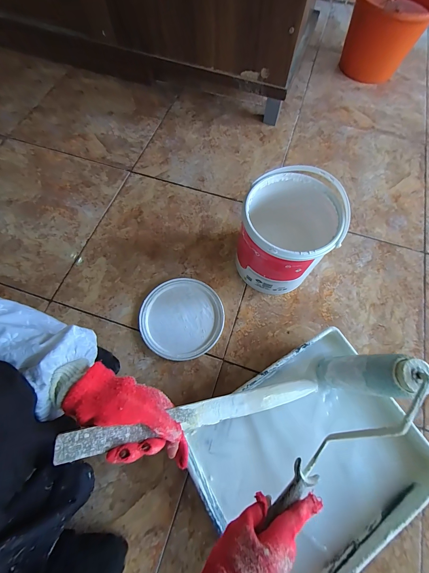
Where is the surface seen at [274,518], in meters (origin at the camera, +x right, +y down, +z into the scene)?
(0.072, 0.274, 0.306)

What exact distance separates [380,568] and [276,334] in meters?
0.395

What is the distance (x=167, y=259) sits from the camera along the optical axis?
0.613 m

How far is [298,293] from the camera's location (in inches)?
22.85

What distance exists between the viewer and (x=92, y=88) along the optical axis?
0.837 metres

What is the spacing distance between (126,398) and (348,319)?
479 mm

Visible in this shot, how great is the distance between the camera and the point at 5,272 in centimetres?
59.1

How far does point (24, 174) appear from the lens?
0.686 metres

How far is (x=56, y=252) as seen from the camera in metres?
0.616

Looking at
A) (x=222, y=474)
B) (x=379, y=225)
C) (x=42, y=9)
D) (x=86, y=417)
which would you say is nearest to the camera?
(x=86, y=417)

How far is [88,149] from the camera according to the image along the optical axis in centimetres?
73.7

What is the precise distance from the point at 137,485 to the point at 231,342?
299 mm

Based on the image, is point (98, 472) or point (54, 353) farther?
point (98, 472)

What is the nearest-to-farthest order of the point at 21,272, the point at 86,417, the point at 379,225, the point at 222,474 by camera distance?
the point at 86,417
the point at 222,474
the point at 21,272
the point at 379,225

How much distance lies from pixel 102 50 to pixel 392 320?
109.0 cm

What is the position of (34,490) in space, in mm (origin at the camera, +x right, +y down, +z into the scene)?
(-184, 209, 268)

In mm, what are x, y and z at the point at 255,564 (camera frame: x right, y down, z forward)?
(43, 286, 267)

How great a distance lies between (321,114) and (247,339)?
2.552ft

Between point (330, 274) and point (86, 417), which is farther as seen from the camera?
point (330, 274)

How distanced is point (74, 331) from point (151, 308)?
23.9cm

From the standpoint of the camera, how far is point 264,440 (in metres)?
0.441

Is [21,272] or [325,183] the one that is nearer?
[325,183]

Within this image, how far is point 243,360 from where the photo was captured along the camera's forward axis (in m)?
0.527
